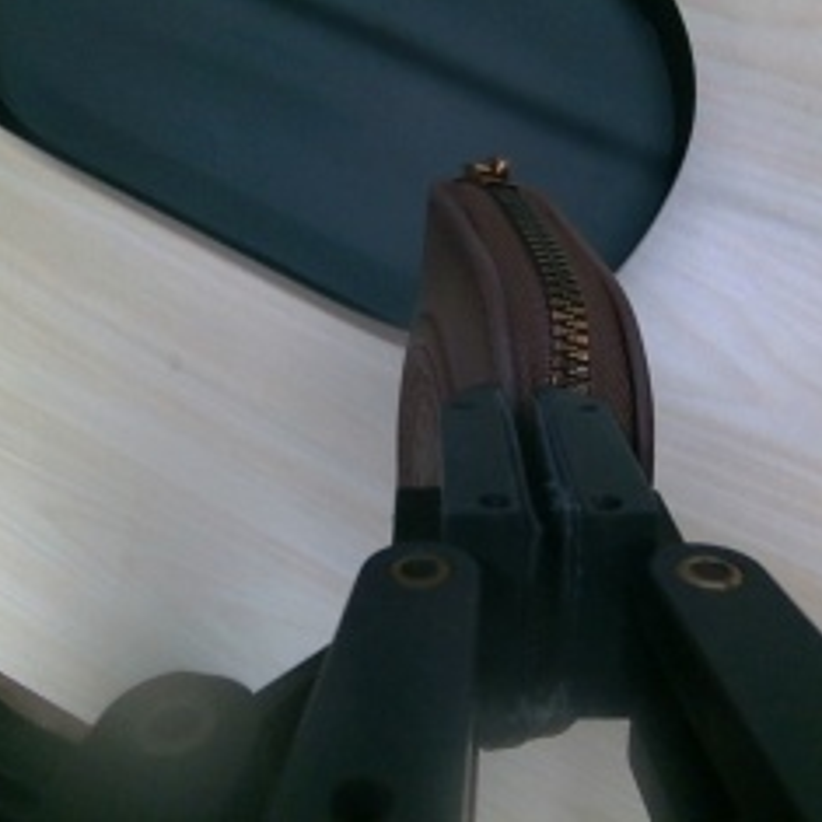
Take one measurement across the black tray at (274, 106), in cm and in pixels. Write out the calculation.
Actual size ≈ 24.0 cm
Edge pixels: (50, 153), (683, 153)
Size in pixels = 683 - 50 = 633 px
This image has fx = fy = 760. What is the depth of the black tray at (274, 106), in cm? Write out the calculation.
Depth = focal length · actual size / size in pixels = 760 · 24.0 / 633 = 28.8 cm
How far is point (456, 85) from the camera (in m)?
0.277
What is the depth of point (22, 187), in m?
0.302
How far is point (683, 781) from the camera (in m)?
0.067
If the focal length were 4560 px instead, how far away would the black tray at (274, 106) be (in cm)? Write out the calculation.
Depth = focal length · actual size / size in pixels = 4560 · 24.0 / 633 = 172.9 cm
